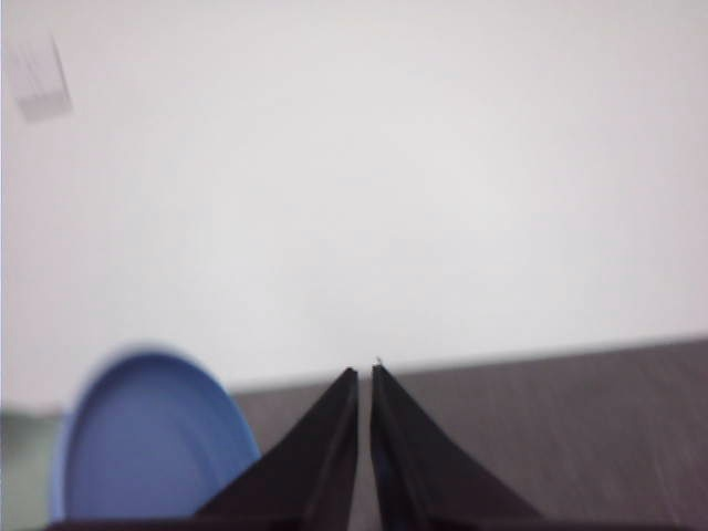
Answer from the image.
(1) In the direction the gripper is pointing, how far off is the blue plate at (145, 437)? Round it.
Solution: 17 cm
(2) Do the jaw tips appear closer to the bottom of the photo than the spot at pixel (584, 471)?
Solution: no
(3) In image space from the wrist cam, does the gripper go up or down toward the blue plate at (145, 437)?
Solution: down
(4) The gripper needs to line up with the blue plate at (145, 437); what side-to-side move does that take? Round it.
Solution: left by 15 cm
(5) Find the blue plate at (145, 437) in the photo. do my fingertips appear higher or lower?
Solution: higher
